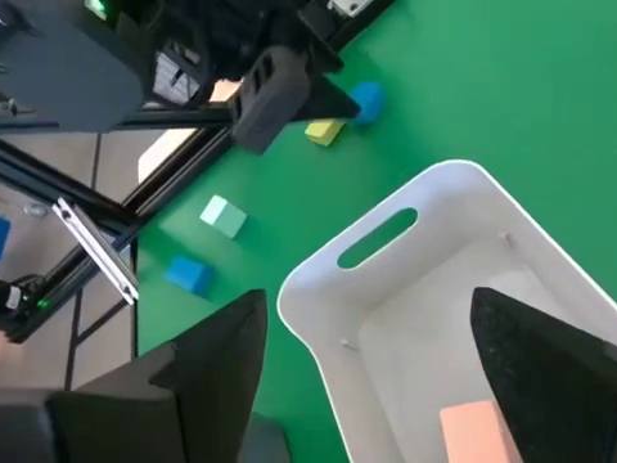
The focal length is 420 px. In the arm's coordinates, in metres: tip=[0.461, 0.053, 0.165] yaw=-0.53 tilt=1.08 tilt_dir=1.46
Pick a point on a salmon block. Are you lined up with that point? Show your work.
Salmon block: at (477, 431)
Where the gripper would land, going straight down: (531, 402)
Offset right in the picture ≈ -0.020 m
Offset up in the picture ≈ -0.015 m
Picture right, in the arm's axes = (cos(yaw), sin(yaw)) = (cos(-0.53), sin(-0.53)) = (0.863, -0.506)
Picture up, in the arm's axes = (-sin(yaw), cos(yaw)) = (0.506, 0.863)
Move = offset right * picture right + offset up * picture up = -0.020 * (0.863, -0.506) + (-0.015) * (0.506, 0.863) = (-0.025, -0.003) m
Goal = tip + move = (0.461, 0.053) + (-0.025, -0.003) = (0.436, 0.050) m
Length of the move = sqrt((-0.025)^2 + (-0.003)^2) = 0.025 m
Lined up (within 0.02 m)? 0.025 >= 0.02, so no
